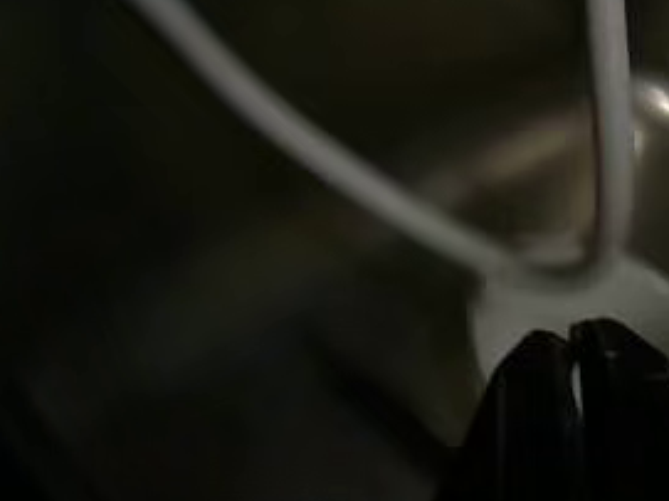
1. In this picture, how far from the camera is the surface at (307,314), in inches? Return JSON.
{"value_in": 18.3}
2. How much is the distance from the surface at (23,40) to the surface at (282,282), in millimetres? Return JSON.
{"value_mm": 209}
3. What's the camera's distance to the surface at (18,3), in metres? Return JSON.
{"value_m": 0.272}
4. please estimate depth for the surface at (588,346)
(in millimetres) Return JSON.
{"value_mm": 93}
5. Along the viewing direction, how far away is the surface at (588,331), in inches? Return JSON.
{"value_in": 3.9}
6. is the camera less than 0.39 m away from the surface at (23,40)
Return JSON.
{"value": true}
